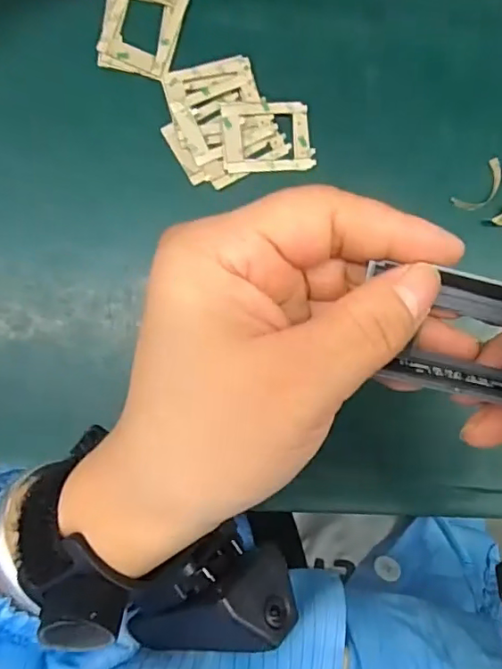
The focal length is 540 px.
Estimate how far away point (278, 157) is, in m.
0.33
